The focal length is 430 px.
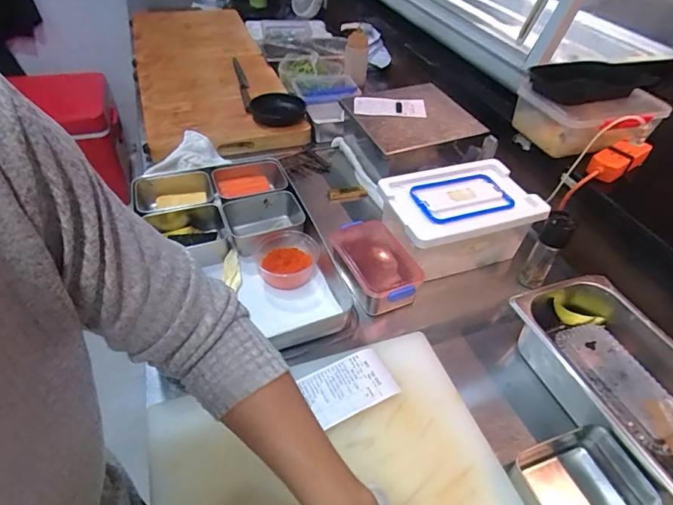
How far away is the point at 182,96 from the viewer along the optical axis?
3.804 ft

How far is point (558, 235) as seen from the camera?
26.87 inches

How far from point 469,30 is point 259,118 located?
542mm

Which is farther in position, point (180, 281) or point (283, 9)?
point (283, 9)

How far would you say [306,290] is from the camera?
71.5cm

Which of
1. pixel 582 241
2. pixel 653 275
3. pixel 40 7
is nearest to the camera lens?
pixel 653 275

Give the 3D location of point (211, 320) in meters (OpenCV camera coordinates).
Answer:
(-0.107, 0.058, 0.366)

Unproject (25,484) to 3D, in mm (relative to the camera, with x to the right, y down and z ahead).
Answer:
(-206, 153, 280)

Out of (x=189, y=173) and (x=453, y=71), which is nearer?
(x=189, y=173)

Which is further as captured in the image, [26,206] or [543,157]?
[543,157]

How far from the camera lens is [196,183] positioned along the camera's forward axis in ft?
2.784

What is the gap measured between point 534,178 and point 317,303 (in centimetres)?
51.4

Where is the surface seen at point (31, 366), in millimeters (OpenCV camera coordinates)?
(-190, 71, 265)

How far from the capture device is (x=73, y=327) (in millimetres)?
284

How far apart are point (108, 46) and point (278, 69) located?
107.3 cm

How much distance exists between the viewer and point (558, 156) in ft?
2.679

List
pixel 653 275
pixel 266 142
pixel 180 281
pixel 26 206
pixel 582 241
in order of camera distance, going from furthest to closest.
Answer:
pixel 266 142 → pixel 582 241 → pixel 653 275 → pixel 180 281 → pixel 26 206

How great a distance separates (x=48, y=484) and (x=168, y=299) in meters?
0.153

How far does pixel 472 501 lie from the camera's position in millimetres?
487

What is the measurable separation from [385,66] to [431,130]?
65.8 centimetres

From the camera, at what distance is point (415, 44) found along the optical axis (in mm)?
1235

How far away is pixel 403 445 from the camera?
20.66 inches

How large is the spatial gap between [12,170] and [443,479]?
1.674 ft
